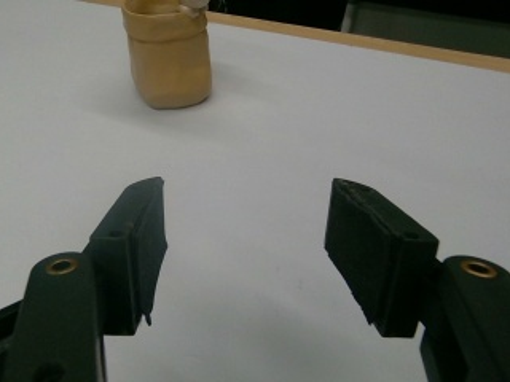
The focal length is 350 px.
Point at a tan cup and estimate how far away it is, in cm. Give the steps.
Location: (168, 46)
Opposite edges: (131, 55), (207, 49)
Span in the image = √((207 − 131)² + (55 − 49)²) = 76 px
Real span ≈ 6.3 cm
Depth = focal length × real span / span in the image = 350 × 6.3 / 76 = 29.0 cm
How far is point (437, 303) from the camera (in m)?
0.068
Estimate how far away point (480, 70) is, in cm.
34.7
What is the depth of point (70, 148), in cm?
27.1
